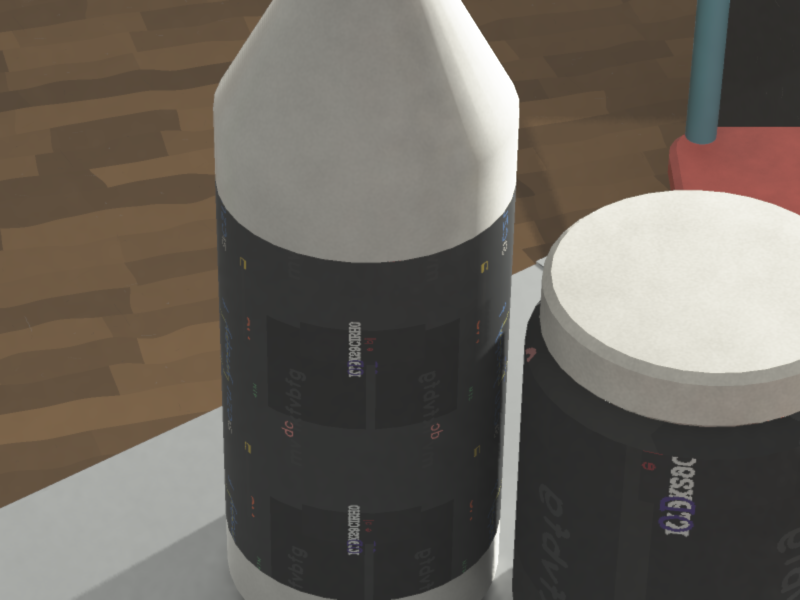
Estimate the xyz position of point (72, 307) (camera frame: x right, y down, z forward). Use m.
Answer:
(-0.357, 0.008, 3.010)

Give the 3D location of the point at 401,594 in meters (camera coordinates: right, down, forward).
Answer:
(0.000, 0.071, 0.663)

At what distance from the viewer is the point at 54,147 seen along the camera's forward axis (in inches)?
128.35

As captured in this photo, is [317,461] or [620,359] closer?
[620,359]

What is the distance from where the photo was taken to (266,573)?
669 mm

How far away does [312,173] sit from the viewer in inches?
23.30

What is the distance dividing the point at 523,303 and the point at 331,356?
173 mm

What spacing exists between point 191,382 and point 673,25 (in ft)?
3.04

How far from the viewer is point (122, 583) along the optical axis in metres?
0.69

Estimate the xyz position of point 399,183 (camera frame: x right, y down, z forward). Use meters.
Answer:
(0.000, -0.025, 0.591)

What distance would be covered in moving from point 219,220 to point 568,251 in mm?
79

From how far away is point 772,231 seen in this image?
2.085 feet

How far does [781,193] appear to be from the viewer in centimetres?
239.3

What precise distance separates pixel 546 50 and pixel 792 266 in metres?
2.84

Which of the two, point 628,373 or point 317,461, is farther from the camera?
point 317,461

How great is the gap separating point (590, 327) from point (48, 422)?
2.29m

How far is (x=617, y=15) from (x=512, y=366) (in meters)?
2.80

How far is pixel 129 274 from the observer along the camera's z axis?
10.040ft

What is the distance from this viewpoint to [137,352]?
294.8 cm

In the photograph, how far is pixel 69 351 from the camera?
294.8cm

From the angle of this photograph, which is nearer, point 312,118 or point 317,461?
point 312,118
